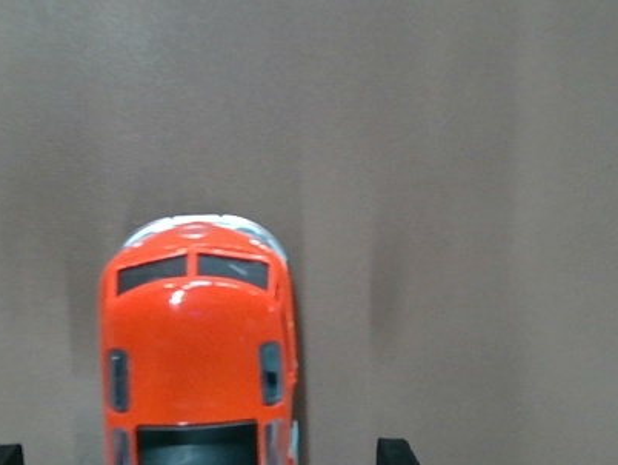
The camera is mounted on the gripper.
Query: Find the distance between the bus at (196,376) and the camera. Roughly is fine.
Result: 13 cm.
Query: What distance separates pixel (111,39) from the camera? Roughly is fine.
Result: Pixel (111,39) sits about 17 cm away.
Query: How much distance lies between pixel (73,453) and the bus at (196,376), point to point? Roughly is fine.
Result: Approximately 8 cm.
